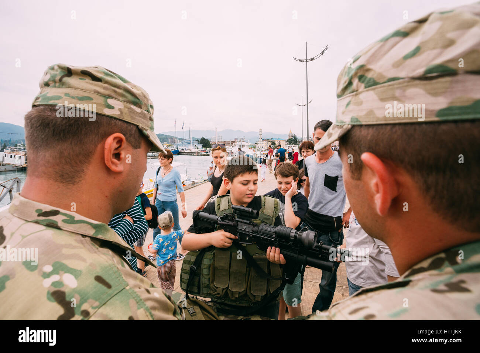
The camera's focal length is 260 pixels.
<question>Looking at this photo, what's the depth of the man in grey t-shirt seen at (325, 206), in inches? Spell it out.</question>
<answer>eighty-one inches</answer>
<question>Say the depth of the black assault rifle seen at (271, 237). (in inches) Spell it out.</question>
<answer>forty-eight inches</answer>
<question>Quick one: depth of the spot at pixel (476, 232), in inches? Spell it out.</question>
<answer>twenty-six inches</answer>
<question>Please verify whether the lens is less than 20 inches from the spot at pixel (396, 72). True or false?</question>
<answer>false</answer>
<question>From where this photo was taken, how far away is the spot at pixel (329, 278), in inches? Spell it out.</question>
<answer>seventy-one inches</answer>
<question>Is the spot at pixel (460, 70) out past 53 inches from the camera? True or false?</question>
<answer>false</answer>
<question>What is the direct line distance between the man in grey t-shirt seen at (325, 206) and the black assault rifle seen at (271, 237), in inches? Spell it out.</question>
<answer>thirty-nine inches</answer>
